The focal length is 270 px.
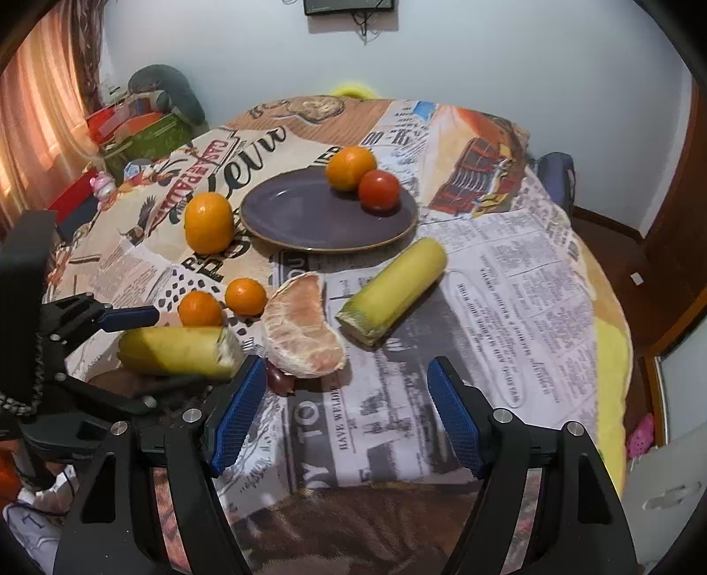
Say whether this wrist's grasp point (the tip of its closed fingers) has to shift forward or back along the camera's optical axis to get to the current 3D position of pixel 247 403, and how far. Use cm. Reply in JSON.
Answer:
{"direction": "back", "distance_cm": 4.0}

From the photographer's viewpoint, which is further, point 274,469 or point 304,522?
point 274,469

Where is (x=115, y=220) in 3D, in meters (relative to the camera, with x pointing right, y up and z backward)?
(-0.370, 0.116, -0.312)

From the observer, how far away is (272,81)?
3.472 feet

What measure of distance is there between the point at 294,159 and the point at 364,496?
449 mm

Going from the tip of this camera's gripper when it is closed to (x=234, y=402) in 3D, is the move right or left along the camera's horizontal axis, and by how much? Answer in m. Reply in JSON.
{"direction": "left", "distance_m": 0.039}

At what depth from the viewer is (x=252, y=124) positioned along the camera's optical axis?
0.477m

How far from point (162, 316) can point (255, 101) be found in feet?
4.759

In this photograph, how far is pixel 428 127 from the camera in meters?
0.427

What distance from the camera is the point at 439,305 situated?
0.215 m

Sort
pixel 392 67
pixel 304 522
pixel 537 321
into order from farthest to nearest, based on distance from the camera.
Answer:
pixel 392 67 → pixel 537 321 → pixel 304 522

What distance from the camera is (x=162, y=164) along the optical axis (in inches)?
14.46

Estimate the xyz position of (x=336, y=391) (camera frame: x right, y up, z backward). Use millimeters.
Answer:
(-6, -64, -170)

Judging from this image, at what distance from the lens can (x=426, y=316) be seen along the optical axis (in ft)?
0.686

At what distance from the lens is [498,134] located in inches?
16.20

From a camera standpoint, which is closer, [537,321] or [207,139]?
[537,321]

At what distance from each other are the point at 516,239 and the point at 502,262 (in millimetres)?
47

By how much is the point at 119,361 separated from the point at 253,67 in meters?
1.497

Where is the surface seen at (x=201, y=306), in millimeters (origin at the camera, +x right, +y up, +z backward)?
(-109, -10, -187)

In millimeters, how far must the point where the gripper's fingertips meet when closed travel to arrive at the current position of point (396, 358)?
69

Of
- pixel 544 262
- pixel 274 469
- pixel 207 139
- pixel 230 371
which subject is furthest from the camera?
pixel 207 139

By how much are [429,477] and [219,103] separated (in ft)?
5.754

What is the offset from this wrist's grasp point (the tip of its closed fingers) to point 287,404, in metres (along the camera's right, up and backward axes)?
(-0.038, -0.035, -0.034)

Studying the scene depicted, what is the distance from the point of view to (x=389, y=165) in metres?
0.374

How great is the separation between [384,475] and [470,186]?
35.4 cm

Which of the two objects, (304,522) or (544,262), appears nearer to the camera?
(304,522)

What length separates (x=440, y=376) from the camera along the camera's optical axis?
99 millimetres
